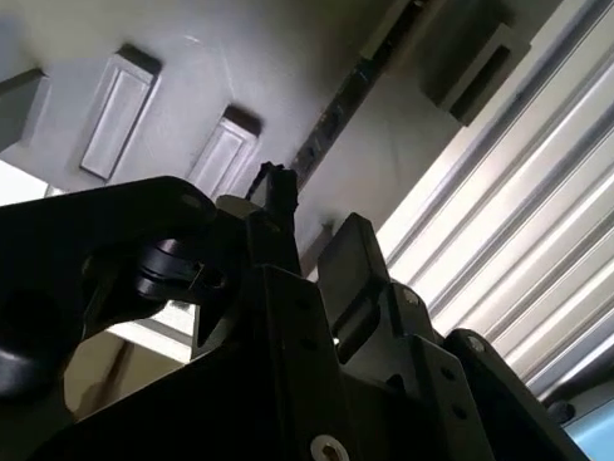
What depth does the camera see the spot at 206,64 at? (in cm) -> 19.8 cm
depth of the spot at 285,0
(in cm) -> 18.8 cm
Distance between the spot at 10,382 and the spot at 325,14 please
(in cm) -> 17.1 cm
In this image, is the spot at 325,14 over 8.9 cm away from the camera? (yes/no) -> Yes
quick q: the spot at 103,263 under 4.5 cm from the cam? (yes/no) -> No
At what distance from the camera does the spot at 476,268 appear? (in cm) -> 25.9 cm
